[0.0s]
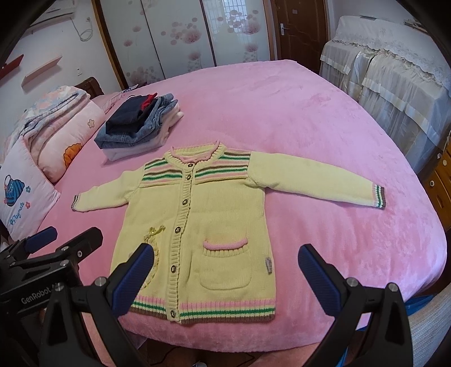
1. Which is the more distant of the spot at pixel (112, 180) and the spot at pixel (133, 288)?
The spot at pixel (112, 180)
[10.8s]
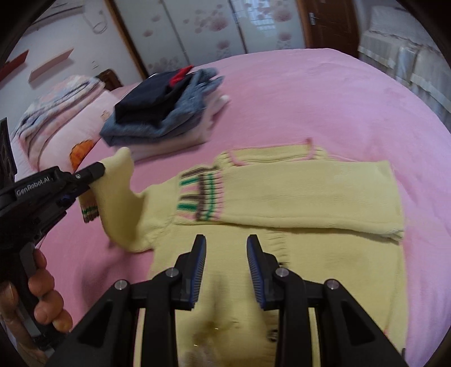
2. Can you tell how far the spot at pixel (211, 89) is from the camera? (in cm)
33.9 centimeters
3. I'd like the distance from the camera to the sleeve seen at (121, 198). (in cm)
20.5 centimeters
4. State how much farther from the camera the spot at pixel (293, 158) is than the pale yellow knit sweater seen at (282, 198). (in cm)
4.2 centimeters
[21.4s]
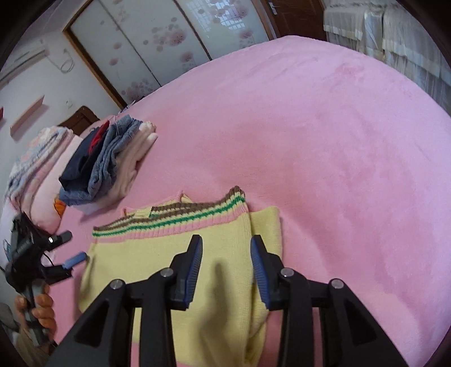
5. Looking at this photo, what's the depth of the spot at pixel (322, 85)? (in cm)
26.7 centimeters
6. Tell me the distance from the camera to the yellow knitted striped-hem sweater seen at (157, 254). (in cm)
18.0 centimeters
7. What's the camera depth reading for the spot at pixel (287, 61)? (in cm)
42.9 centimeters
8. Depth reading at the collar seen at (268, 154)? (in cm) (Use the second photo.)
24.9 centimeters
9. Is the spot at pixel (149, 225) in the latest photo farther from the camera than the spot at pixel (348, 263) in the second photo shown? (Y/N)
Y
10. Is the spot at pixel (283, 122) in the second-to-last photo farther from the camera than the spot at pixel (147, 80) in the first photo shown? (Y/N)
N
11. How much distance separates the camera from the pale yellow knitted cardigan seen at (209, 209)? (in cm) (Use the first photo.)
32.4 centimeters
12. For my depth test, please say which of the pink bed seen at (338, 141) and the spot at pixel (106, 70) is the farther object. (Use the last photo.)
The spot at pixel (106, 70)
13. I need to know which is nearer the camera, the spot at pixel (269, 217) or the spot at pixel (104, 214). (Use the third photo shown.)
The spot at pixel (269, 217)
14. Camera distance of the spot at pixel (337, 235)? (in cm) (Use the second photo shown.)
15.3 centimeters
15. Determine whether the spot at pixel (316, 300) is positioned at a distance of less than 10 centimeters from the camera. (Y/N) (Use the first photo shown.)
N
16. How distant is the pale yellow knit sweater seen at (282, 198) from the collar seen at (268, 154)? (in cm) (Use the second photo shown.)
8.6 centimeters
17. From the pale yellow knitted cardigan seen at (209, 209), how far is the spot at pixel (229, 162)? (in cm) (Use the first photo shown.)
12.9 centimeters
